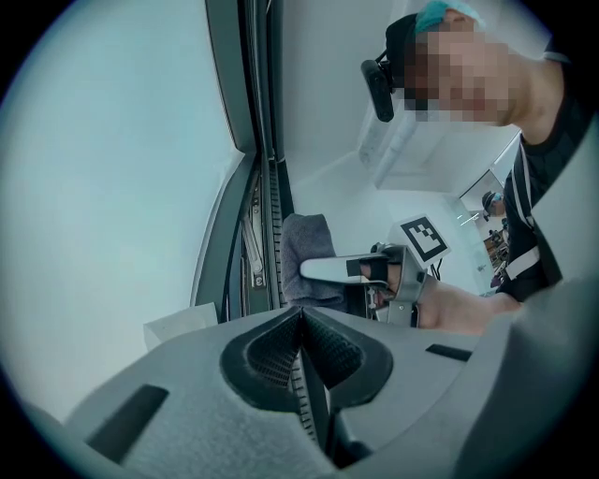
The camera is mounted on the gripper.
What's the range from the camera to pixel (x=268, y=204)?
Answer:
25.8 centimeters.
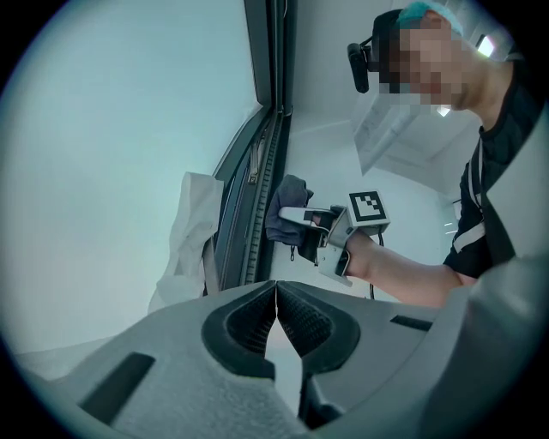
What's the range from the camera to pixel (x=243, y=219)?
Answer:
30.4 centimeters.
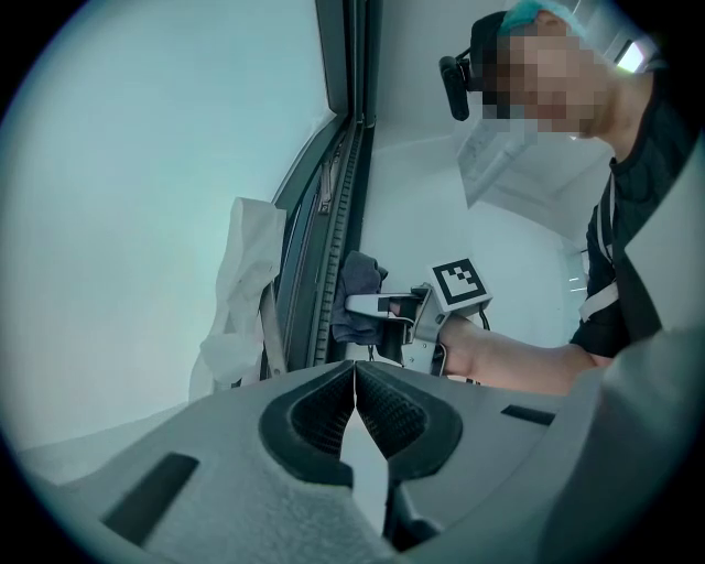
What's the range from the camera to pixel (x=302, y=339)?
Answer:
26.3 centimeters.
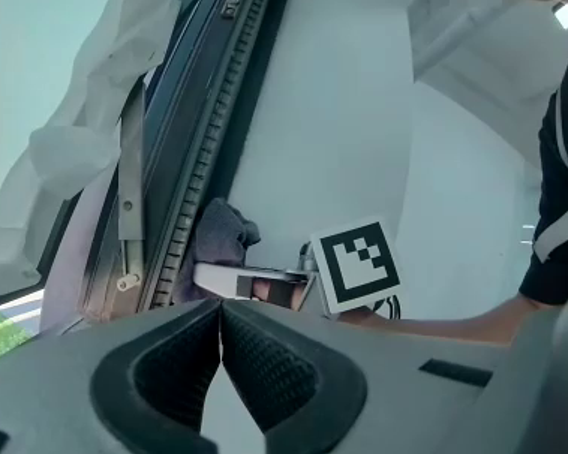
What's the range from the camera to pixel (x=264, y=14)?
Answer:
25.7 centimeters.
